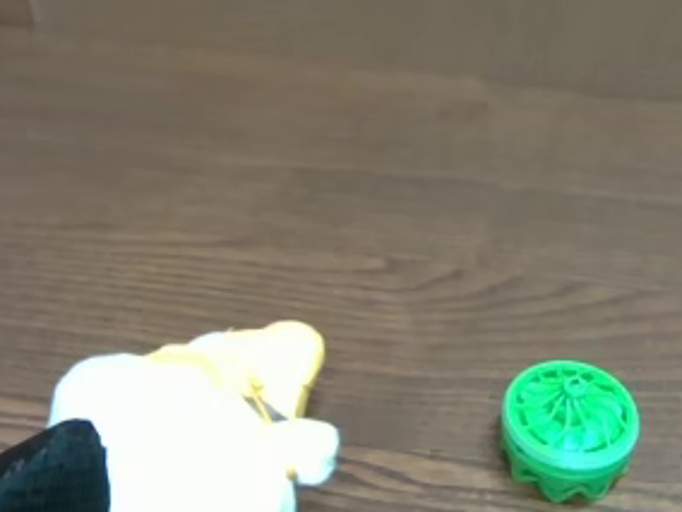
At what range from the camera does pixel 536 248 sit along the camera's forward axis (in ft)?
1.37

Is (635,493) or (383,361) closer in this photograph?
(635,493)

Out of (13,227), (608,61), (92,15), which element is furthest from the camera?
(92,15)

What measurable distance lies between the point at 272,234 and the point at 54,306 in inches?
4.28

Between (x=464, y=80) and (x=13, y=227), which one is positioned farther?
(x=464, y=80)

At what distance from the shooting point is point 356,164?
49.5 centimetres

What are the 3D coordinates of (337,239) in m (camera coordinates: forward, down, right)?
(0.429, -0.009, 0.000)

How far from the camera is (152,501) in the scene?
0.22 m

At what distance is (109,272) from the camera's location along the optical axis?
41.1cm

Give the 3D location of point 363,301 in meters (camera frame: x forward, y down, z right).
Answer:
(0.386, 0.022, 0.012)

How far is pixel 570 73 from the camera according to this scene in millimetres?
578

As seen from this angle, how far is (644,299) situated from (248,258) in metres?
0.20

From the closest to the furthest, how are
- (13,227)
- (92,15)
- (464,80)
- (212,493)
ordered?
(212,493) → (13,227) → (464,80) → (92,15)

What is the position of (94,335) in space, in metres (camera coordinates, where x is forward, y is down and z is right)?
(0.373, 0.034, -0.105)

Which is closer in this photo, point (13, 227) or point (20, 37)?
point (13, 227)

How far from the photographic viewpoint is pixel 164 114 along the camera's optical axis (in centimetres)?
55.4

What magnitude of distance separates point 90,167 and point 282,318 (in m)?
0.19

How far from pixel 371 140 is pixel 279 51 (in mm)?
160

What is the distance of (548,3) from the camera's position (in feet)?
1.80

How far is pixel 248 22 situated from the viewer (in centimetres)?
62.5

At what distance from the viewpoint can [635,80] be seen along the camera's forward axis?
0.57 m

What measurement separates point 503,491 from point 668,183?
10.44 inches

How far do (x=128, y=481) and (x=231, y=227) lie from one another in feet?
0.76
